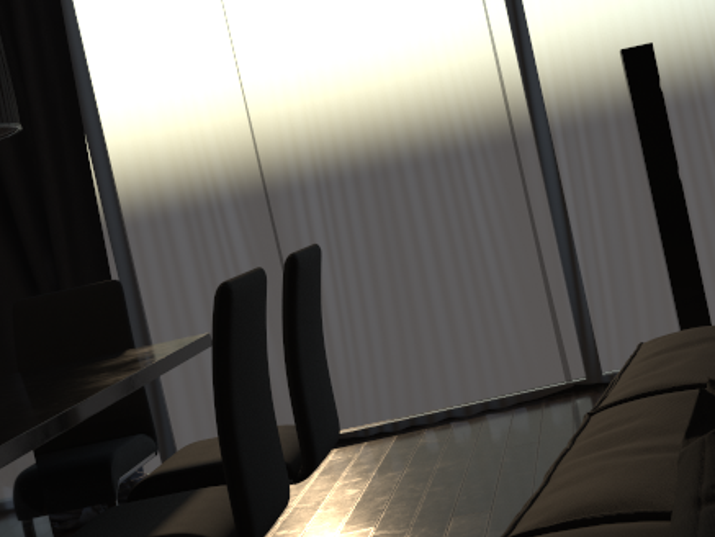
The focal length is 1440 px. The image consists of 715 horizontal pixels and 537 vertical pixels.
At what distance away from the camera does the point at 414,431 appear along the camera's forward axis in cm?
624

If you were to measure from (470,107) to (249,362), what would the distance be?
3310mm

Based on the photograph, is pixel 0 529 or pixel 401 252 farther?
pixel 401 252

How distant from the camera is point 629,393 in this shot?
92.1 inches

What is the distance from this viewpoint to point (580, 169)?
6160 millimetres

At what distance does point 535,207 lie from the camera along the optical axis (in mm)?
6196

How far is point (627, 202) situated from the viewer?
6176 mm

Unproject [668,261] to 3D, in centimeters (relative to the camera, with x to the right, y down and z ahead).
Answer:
(70, -2, 320)

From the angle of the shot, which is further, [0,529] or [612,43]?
[612,43]

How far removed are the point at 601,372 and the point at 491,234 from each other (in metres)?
0.78

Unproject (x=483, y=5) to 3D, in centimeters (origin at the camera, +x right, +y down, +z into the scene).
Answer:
(54, -113, 614)

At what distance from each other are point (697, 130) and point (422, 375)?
1.60m

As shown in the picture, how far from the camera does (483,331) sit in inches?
245

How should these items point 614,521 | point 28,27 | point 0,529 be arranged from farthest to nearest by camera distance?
1. point 28,27
2. point 0,529
3. point 614,521

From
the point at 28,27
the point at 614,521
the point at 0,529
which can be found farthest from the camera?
the point at 28,27

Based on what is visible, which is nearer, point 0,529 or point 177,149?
point 0,529

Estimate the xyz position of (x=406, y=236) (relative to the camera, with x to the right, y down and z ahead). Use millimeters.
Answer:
(216, -139, 6249)

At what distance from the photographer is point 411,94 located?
244 inches

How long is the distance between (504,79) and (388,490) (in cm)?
194

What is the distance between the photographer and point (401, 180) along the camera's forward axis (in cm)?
626

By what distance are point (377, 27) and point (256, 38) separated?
52 cm

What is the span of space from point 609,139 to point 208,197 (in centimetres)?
175

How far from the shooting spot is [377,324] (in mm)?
6253
